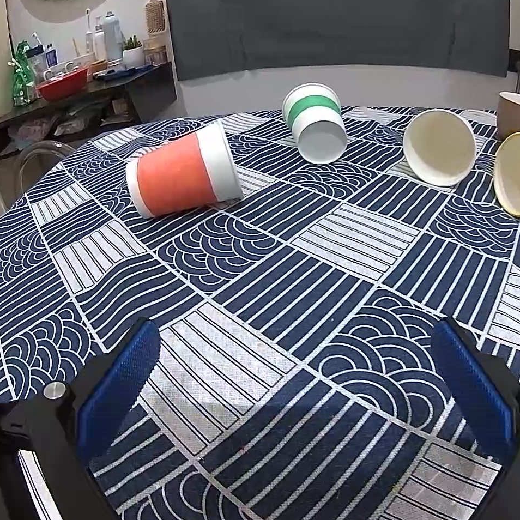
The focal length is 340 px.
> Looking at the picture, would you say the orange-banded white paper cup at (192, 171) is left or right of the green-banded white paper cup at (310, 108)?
Left.
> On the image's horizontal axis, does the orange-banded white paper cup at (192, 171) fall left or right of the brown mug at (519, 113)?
Left.
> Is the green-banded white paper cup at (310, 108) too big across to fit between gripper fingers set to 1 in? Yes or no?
Yes.
